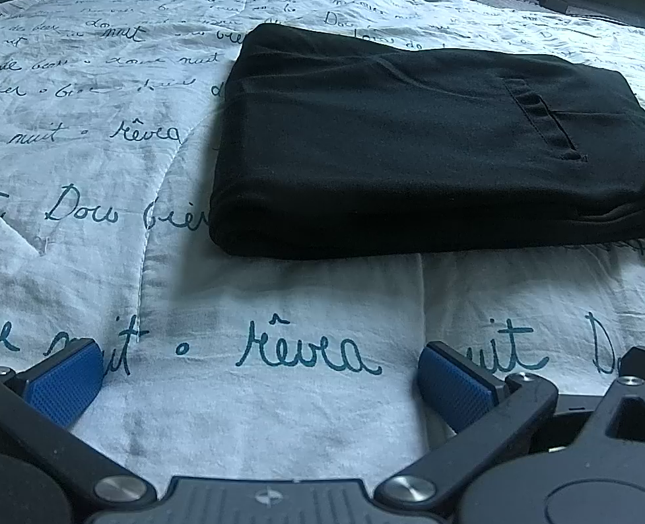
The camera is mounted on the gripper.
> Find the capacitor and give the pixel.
Can't see any capacitor
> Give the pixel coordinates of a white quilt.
[8, 198]
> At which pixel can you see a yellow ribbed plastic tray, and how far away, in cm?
Can't see any yellow ribbed plastic tray
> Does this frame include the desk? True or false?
False
